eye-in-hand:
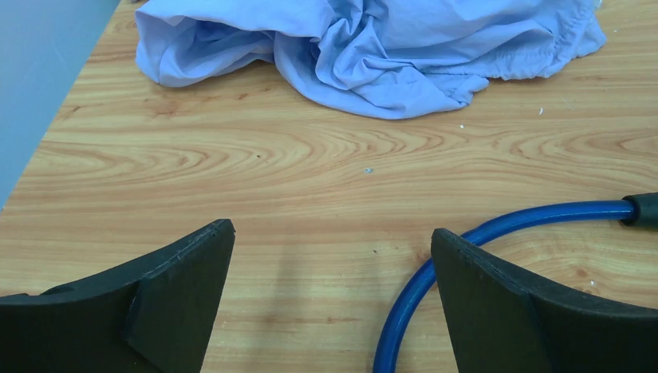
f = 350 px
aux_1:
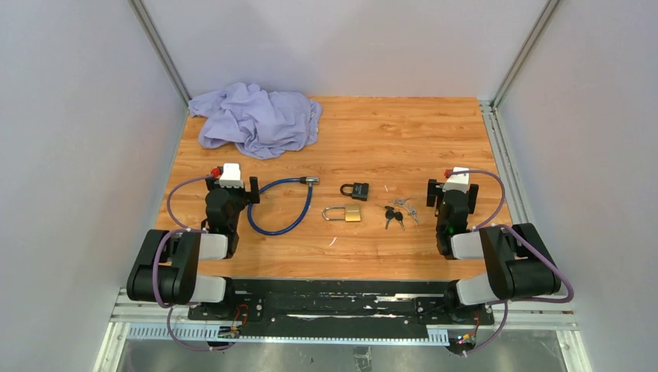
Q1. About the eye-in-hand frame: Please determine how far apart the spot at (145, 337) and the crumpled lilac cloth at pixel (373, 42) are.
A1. ~250 millimeters

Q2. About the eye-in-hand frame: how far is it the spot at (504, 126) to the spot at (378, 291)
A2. ~162 millimeters

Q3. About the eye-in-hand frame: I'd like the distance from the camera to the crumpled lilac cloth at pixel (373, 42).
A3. ~267 millimeters

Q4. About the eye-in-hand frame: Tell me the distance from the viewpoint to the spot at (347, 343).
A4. ~197 millimeters

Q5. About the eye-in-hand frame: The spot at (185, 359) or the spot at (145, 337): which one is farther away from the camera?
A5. The spot at (185, 359)

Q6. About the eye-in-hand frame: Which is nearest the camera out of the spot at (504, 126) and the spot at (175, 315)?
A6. The spot at (175, 315)

